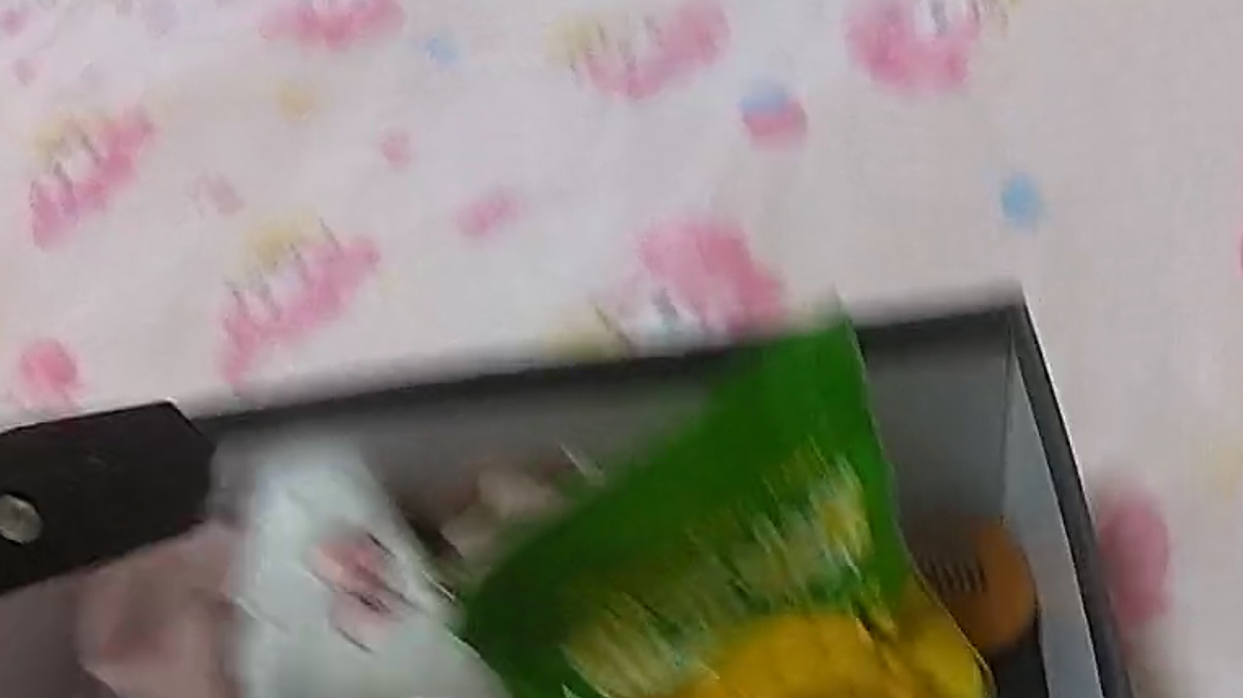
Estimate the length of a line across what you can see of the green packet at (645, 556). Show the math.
Real size ≈ 9.9 cm
Opposite edges: (464, 635), (885, 453)
Size in the image = sqrt((885 - 464)^2 + (635 - 453)^2) = 459 px
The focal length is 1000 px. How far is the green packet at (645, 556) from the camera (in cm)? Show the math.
Distance = focal length * real size / size in the image = 1000 * 9.9 / 459 = 21.6 cm
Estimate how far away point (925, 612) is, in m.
0.212
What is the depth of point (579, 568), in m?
0.210
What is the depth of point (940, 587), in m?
0.249
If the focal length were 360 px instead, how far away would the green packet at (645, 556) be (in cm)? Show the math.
Distance = focal length * real size / size in the image = 360 * 9.9 / 459 = 7.8 cm
